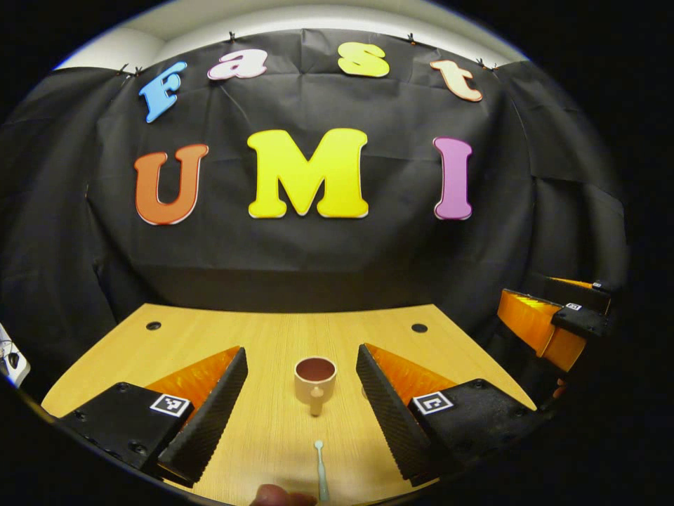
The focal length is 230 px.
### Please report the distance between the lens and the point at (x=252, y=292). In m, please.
The depth is 0.659 m.

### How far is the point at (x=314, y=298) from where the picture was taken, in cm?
Looks like 69.6 cm.

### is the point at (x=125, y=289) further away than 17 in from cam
yes

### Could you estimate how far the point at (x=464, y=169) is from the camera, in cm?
Its depth is about 66.0 cm.

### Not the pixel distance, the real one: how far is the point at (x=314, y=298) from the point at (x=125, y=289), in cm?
The distance is about 75.1 cm.

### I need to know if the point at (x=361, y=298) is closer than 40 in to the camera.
yes

